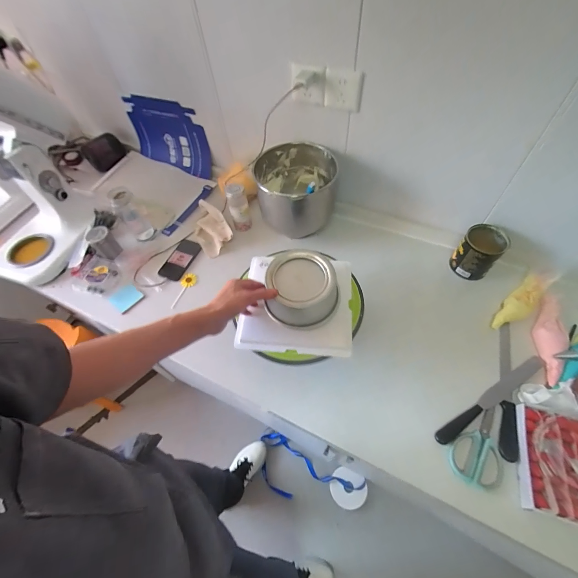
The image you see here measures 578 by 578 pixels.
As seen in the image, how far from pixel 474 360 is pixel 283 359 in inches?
17.90

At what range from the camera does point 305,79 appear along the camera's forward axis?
0.712 meters

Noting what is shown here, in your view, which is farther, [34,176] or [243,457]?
[243,457]

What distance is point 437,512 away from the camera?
116.0 centimetres

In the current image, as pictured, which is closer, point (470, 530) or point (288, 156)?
point (288, 156)

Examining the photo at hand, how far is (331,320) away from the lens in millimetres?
617

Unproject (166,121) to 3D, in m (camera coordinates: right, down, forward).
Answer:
(-0.415, -0.568, 1.020)

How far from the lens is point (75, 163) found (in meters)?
1.168

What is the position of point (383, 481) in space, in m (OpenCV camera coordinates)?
(0.376, 0.769, 1.205)

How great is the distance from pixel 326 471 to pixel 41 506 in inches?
49.36

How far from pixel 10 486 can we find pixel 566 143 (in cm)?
106.5

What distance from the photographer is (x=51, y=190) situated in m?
0.901

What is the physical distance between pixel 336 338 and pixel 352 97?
0.567 metres

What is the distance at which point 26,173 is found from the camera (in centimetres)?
82.8

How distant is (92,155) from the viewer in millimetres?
1150

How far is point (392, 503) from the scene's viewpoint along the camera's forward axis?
49.91 inches

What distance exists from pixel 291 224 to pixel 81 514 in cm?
77.0

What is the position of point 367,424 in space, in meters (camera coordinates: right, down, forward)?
(0.168, 0.291, 0.647)

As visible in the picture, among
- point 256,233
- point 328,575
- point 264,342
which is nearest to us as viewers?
point 264,342

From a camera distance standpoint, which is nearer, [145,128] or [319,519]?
[145,128]

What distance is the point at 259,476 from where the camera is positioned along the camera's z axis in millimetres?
1259

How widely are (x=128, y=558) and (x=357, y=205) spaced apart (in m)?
0.882

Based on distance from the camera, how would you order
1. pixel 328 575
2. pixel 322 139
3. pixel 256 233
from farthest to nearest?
pixel 328 575 > pixel 256 233 > pixel 322 139
